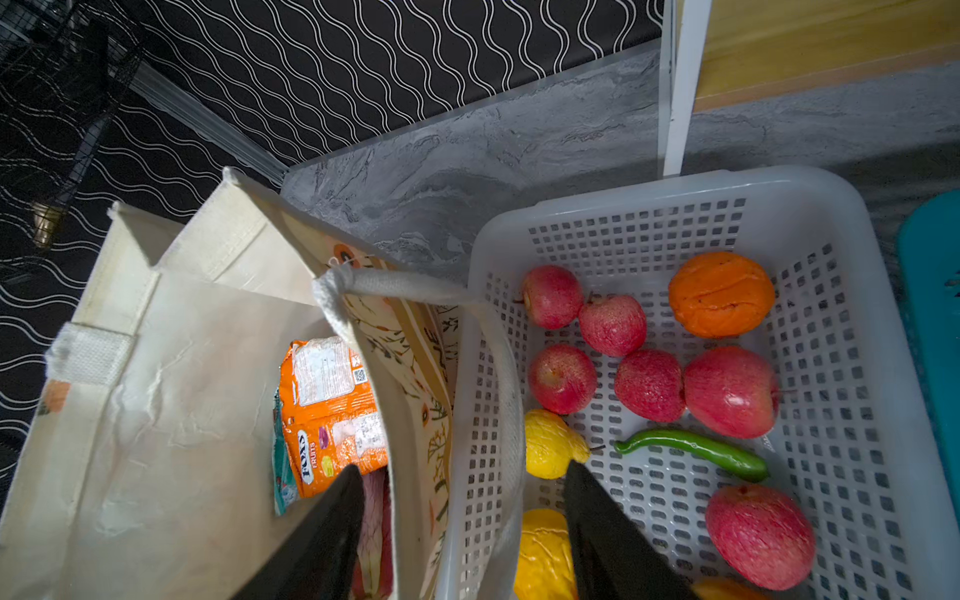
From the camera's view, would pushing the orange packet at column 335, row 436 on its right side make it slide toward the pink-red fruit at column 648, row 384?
No
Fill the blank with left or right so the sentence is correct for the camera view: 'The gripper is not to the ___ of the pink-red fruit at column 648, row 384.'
Right
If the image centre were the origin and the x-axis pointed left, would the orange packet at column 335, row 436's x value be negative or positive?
Positive
